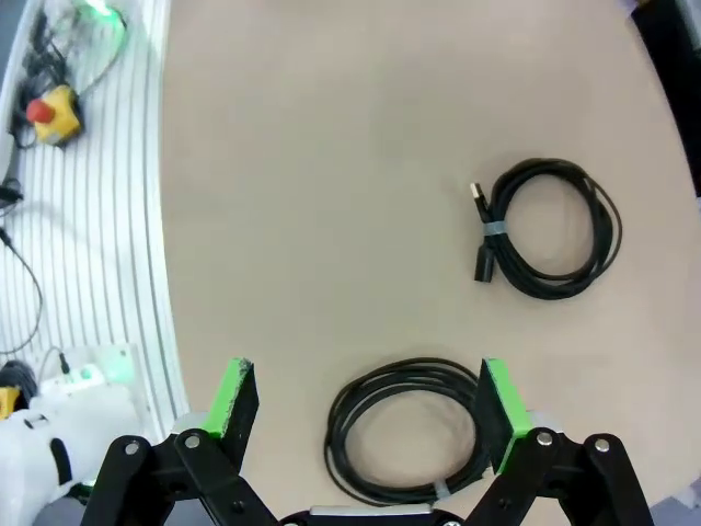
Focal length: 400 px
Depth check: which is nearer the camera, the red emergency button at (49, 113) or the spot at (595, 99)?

spot at (595, 99)

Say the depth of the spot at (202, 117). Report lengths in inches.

14.6

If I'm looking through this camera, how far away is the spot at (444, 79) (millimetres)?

358

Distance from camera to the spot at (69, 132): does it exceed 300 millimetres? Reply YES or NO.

YES

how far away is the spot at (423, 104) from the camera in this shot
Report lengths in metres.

0.357

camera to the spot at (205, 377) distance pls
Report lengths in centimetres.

35.9

